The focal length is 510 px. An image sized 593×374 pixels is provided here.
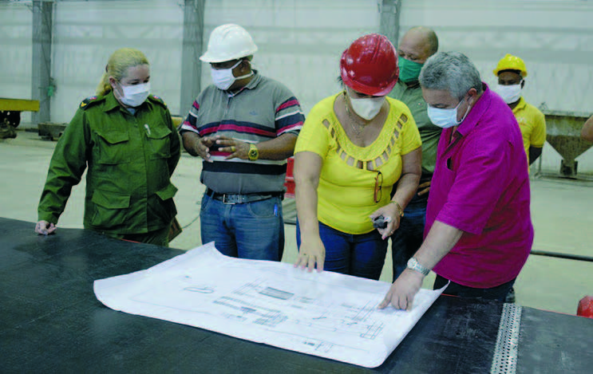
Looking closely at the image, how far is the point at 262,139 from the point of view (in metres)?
2.03

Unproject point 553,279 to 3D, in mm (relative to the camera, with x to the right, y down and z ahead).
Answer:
(1710, 616, 3414)

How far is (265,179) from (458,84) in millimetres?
914

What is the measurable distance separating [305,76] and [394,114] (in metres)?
7.97

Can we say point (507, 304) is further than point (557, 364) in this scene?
Yes

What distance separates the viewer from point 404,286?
118 centimetres

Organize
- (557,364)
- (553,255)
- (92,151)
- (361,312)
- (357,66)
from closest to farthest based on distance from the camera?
1. (557,364)
2. (361,312)
3. (357,66)
4. (92,151)
5. (553,255)

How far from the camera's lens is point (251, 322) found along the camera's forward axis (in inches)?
43.0

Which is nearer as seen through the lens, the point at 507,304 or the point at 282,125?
the point at 507,304

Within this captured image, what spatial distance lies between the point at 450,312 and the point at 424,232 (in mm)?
411

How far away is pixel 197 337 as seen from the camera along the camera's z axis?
1035 mm

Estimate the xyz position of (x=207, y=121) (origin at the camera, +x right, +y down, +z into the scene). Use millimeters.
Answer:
(-355, -262, 2057)

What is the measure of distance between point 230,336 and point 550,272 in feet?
10.4

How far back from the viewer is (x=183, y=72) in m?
10.0

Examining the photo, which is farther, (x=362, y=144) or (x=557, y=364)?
(x=362, y=144)

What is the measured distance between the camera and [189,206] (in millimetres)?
4941

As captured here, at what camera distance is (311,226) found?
139 cm

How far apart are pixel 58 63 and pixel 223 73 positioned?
438 inches

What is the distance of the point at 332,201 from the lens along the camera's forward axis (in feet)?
5.28

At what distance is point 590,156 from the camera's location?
8094 mm

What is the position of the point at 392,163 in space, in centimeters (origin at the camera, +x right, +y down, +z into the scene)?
(29, -7, 156)

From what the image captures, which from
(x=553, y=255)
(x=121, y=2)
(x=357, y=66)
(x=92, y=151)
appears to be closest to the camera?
(x=357, y=66)

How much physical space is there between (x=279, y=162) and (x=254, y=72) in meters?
0.39
